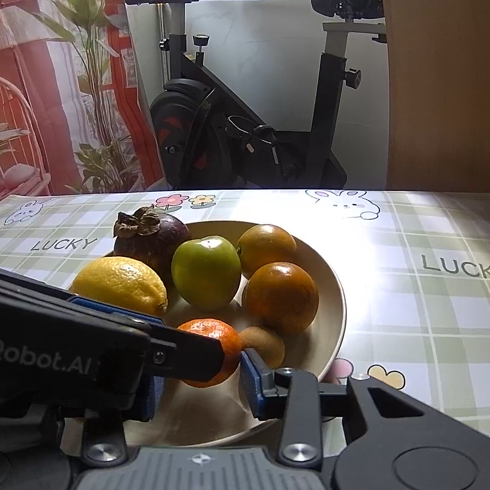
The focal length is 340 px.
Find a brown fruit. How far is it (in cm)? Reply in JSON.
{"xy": [282, 292], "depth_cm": 16.9}
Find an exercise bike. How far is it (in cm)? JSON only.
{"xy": [215, 143], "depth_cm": 105.7}
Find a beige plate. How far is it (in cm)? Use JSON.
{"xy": [192, 416], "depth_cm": 16.1}
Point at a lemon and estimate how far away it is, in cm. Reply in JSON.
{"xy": [115, 280], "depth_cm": 18.2}
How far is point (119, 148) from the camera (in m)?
0.99
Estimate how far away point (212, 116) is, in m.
0.99
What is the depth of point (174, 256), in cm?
21.1
